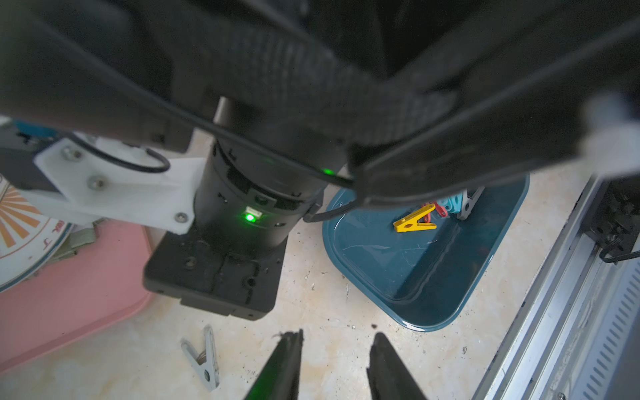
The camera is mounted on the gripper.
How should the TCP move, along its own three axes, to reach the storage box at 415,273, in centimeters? Right 11.1 centimeters, down 10.5 centimeters, forward 15.6 centimeters
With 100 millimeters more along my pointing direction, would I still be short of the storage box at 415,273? Yep
